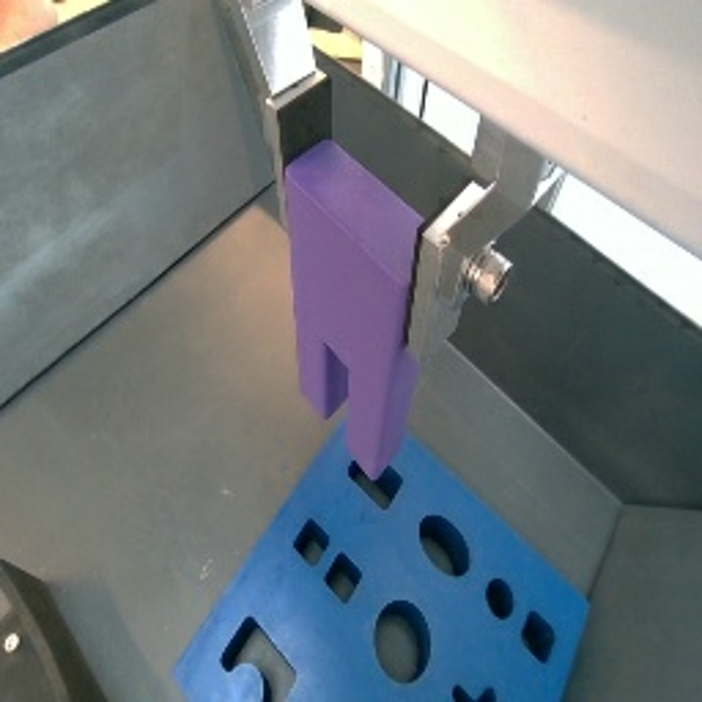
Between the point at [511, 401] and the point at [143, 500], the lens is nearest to the point at [143, 500].
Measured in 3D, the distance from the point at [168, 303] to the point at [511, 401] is 40.2 cm.
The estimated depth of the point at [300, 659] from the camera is 31.2 cm.
